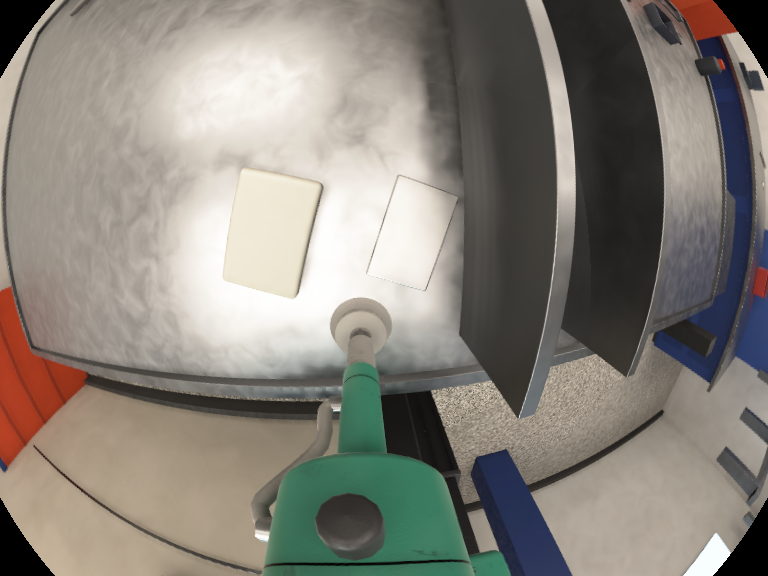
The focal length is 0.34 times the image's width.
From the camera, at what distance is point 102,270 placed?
1.153 ft

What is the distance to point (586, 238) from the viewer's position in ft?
1.157

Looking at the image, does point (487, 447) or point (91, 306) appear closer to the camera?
point (91, 306)

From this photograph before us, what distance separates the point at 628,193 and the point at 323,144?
45.7 centimetres

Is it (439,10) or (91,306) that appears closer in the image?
(439,10)

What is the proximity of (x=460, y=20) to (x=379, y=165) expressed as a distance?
0.286 metres

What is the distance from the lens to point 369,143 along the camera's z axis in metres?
0.349

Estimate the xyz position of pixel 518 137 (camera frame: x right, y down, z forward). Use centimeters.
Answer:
(13.5, -15.1, 21.1)

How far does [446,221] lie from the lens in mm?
386

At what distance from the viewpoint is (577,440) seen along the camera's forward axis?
2.031m

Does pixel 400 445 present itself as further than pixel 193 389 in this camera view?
Yes

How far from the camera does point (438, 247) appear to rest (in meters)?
0.397

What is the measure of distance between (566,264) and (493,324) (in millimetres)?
142

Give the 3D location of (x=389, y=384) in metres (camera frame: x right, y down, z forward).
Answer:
(0.010, 0.171, 0.447)

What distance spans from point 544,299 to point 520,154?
144mm

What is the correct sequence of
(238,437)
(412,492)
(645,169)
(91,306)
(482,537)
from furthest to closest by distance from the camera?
(482,537) → (238,437) → (91,306) → (645,169) → (412,492)

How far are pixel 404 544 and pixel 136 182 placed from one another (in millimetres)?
607

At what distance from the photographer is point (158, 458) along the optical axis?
35.02 inches

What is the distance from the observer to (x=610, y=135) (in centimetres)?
24.6

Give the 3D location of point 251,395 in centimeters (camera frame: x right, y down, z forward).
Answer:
(-25.6, 20.7, 43.5)

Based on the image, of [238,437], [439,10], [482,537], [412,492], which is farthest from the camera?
[482,537]

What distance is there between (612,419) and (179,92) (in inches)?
160.99

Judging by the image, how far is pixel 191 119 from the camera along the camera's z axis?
0.983 feet
